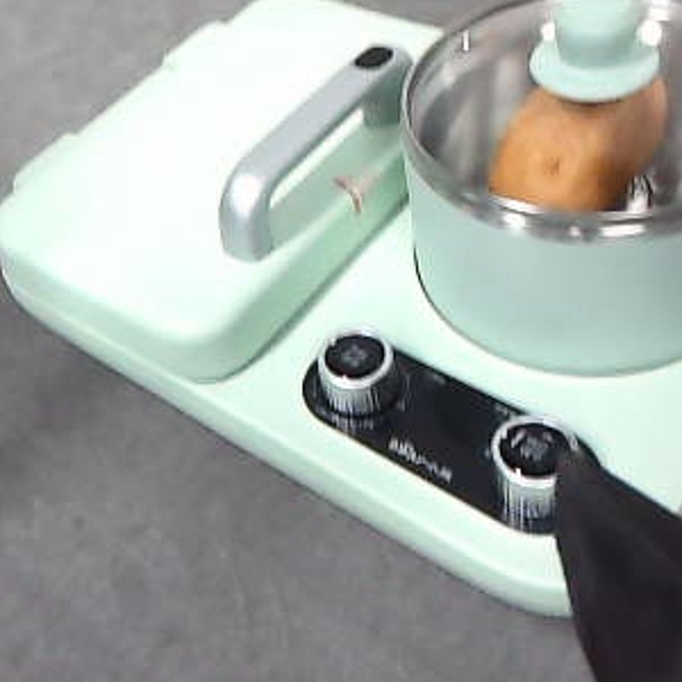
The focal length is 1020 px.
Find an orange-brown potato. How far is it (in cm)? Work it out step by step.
Pixel: (567, 155)
Opposite edges: (501, 144), (658, 144)
Size in the image = 658 - 501 = 157 px
Real size ~ 6.6 cm
Depth = focal length * real size / size in the image = 1020 * 6.6 / 157 = 42.9 cm
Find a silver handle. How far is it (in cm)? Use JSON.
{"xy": [371, 78], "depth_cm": 49.0}
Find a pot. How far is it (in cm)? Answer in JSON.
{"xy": [612, 292], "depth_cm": 39.7}
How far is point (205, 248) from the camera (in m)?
0.48
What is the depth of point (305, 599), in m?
0.44
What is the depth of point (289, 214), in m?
0.48
